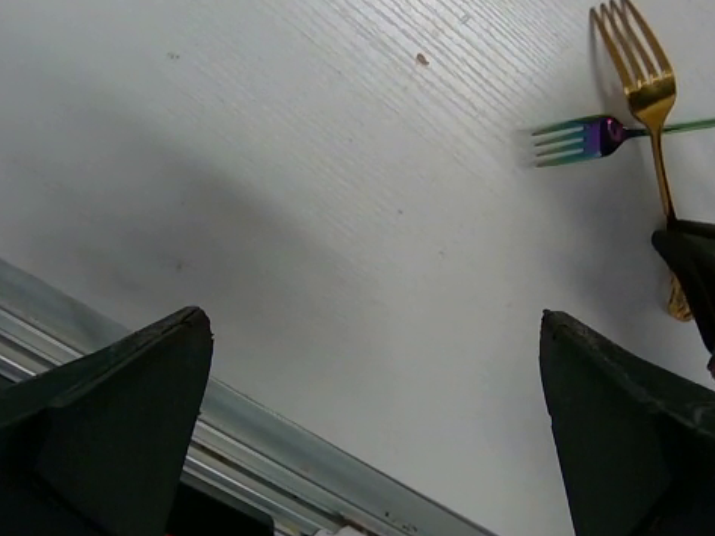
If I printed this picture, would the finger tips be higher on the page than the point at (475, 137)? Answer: No
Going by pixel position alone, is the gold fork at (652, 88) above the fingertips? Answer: Yes
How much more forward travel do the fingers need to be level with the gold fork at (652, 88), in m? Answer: ~0.192 m
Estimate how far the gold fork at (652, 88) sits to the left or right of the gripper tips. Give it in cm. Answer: Right by 14.4 cm
